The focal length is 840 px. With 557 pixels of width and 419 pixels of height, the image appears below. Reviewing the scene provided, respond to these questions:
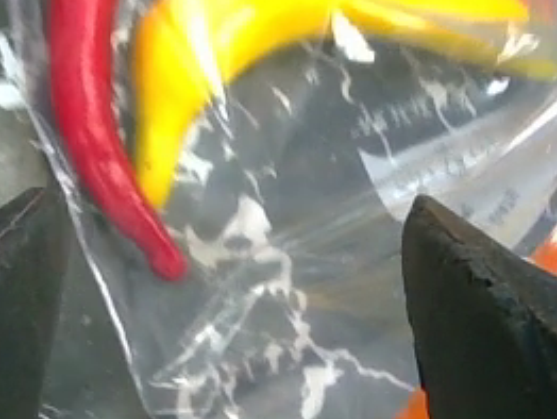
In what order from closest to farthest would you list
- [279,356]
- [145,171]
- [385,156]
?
[145,171] < [279,356] < [385,156]

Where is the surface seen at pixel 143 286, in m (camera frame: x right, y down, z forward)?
(-0.039, 0.022, 0.244)

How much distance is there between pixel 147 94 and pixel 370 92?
0.085 metres

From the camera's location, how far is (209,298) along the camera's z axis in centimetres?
25.1

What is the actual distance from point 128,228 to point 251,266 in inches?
1.89

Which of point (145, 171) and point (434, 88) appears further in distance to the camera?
point (434, 88)

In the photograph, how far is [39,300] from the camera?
135 mm

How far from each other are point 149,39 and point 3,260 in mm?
132

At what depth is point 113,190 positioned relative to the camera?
222mm

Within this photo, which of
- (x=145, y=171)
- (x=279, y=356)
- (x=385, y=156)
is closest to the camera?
(x=145, y=171)

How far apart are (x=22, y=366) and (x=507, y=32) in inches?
8.09

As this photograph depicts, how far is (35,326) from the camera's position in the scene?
132mm

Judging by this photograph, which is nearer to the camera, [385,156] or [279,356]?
[279,356]

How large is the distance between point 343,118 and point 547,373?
20.0 centimetres

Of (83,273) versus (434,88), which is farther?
(434,88)

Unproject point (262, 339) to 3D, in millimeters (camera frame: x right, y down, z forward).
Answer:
(-5, 38, 257)

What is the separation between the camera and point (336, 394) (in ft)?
0.868

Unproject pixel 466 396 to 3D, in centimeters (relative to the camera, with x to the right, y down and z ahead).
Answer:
(2.4, 2.4, 11.2)

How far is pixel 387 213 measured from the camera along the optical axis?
27.9cm

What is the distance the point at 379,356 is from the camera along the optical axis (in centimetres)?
27.2

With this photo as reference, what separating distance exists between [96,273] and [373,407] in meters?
0.096

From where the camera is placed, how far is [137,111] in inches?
9.35

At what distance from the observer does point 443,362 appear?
0.123 metres
